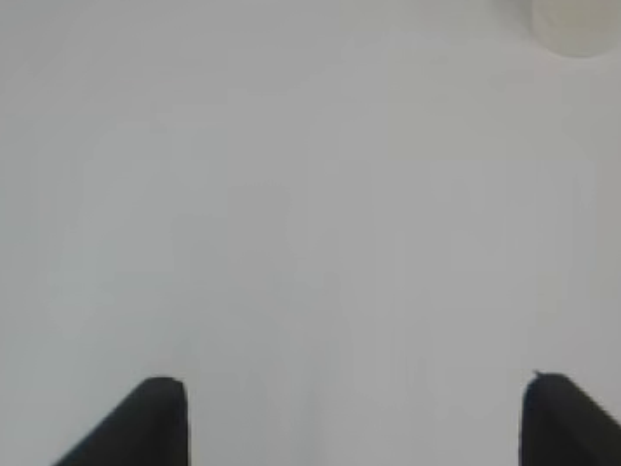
Distance of point (348, 294) from the lens? Use cm.
approx. 40.9 centimetres
between point (33, 143) and point (178, 317) which is further from camera
point (33, 143)
Estimate depth: point (258, 386). Use cm.
approx. 38.0 centimetres
Depth of point (345, 239) from the viewer? Use cm.
approx. 42.9 centimetres
Find the distance between point (42, 174) and the camera. Use cm.
approx. 46.1 centimetres
What depth does the camera see point (493, 232) at? Use cm.
approx. 43.0 centimetres
Distance, point (33, 143) to point (348, 294)? Use cm.
approx. 19.9 centimetres
